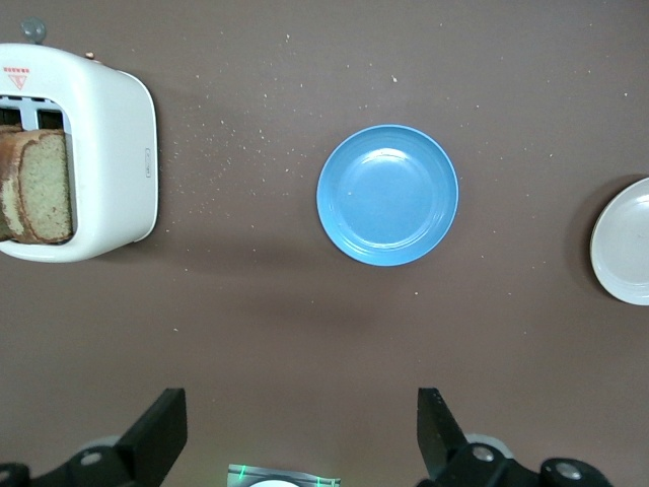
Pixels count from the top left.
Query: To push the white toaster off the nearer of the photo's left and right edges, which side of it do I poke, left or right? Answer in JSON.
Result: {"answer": "right"}
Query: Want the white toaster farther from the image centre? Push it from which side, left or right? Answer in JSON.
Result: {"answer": "right"}
